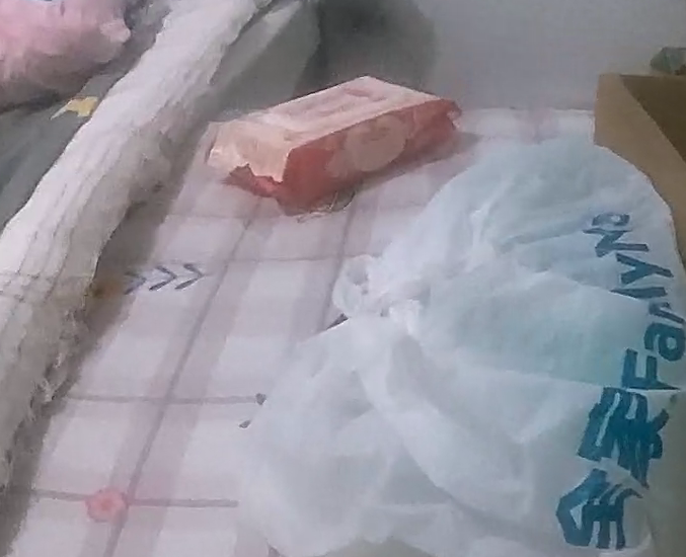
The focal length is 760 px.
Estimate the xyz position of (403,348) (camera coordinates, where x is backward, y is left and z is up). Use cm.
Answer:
(-25.4, -2.1, -2.4)

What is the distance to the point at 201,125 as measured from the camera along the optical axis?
76.3cm

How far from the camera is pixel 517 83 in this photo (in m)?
2.074

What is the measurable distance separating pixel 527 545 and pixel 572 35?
200.1 cm

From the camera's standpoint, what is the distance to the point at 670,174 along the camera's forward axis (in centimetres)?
32.0

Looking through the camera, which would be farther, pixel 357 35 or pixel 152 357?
pixel 357 35

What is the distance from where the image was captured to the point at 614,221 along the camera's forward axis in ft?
0.919

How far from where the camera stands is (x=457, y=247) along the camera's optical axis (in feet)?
0.939

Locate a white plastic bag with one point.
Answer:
[511,389]

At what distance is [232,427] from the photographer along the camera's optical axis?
0.379 metres

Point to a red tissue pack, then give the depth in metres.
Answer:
(340,140), 0.591 metres

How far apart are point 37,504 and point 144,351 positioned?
124 mm

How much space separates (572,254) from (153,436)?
23.3 cm

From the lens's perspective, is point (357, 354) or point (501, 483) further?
point (357, 354)

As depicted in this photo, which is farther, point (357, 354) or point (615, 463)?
point (357, 354)

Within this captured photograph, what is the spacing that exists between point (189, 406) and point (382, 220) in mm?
220

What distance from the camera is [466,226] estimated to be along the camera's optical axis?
0.295 m

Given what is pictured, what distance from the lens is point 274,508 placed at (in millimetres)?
292

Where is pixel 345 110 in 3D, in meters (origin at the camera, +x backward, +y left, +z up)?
(-0.622, 0.003, 0.140)
